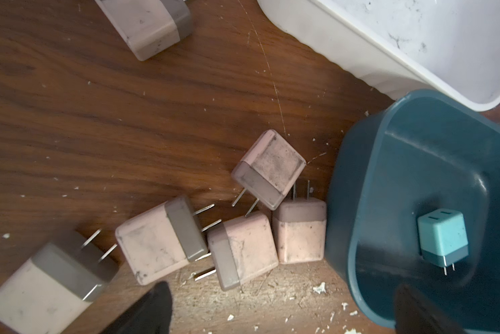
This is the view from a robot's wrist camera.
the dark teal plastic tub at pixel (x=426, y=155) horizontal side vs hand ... right
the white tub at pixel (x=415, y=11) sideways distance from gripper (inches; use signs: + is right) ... 5.7
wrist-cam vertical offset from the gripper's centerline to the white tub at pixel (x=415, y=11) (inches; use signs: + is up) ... 4.1
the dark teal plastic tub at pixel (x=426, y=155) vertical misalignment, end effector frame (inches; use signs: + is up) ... -1.1
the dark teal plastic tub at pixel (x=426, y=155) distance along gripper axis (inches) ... 6.3
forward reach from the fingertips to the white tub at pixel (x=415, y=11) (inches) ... 8.5
